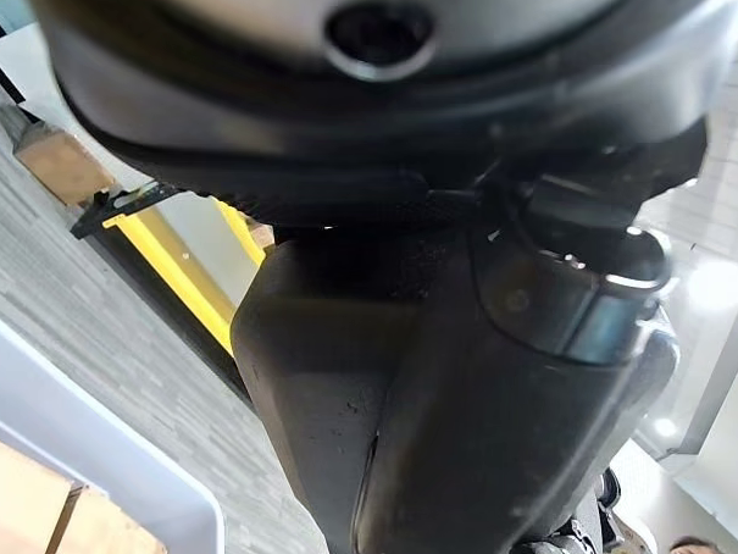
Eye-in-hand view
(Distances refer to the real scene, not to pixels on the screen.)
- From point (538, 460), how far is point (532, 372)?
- 0.022 m
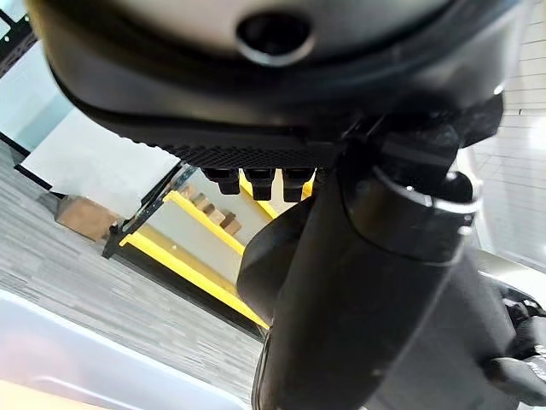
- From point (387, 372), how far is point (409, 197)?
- 0.061 m
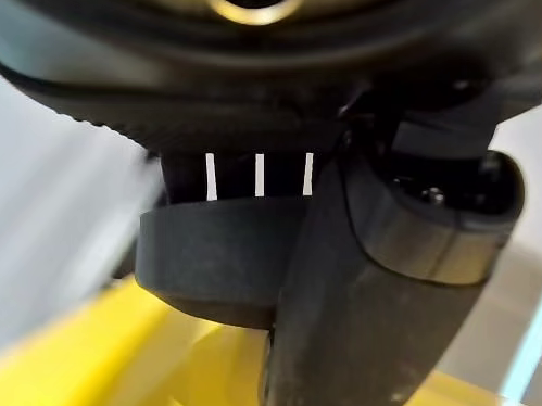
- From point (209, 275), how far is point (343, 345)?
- 0.039 m
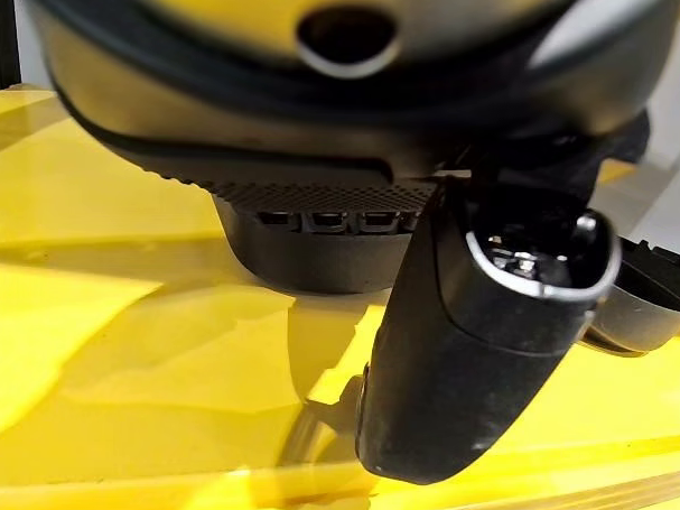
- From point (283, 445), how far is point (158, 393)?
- 0.050 m
